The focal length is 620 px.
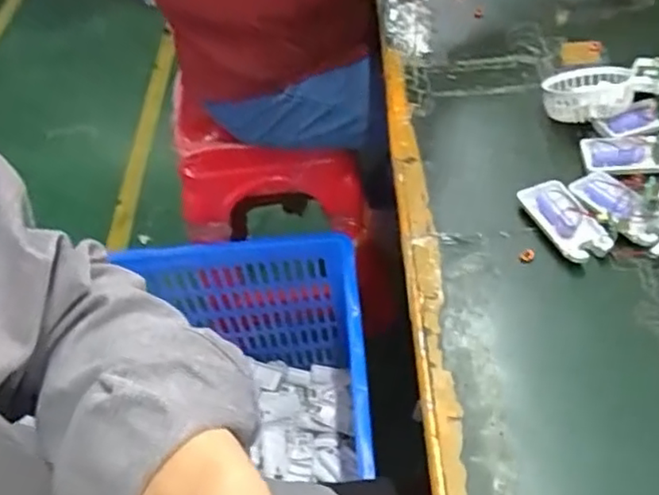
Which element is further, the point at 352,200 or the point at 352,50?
the point at 352,200

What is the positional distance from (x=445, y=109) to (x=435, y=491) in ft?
1.411

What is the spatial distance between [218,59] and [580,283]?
0.620 metres

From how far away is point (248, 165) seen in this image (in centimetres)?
105.5

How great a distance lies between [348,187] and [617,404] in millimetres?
699

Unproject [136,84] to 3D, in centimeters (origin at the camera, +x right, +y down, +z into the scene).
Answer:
(-52.2, -44.3, 196.5)

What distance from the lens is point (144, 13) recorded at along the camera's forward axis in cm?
202.7

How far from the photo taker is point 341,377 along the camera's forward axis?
1.163m

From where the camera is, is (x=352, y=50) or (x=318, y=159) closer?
(x=352, y=50)

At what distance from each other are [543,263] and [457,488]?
8.52 inches

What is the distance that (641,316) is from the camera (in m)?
0.462

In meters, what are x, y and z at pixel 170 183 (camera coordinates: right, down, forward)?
(-0.455, -0.174, 2.011)

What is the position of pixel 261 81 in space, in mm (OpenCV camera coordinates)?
(-84, -221, 924)

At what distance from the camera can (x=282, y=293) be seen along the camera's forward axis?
106.9cm

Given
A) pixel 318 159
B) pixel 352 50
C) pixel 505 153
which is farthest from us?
pixel 318 159

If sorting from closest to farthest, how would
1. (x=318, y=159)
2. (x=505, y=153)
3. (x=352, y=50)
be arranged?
(x=505, y=153), (x=352, y=50), (x=318, y=159)

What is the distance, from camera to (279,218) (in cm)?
159.0

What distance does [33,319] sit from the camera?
328 mm

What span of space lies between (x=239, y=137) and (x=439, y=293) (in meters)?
0.603

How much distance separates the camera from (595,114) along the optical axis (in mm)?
600

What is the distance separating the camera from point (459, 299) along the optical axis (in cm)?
51.3

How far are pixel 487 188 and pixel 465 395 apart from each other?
0.258 meters

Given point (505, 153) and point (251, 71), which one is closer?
point (505, 153)
